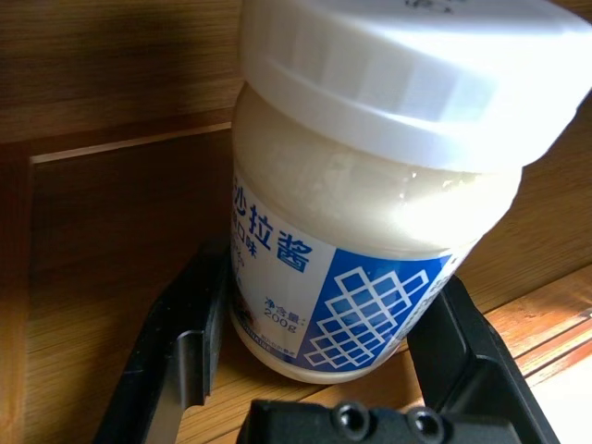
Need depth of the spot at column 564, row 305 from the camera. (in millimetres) approximately 127mm
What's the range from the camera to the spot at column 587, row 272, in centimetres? approximately 13.7cm
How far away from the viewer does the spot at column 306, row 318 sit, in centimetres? approximately 7.4cm
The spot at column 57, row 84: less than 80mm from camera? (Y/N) N
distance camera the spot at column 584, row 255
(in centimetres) approximately 14.4cm
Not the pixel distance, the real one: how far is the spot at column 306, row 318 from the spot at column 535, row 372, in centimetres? approximately 8.4cm
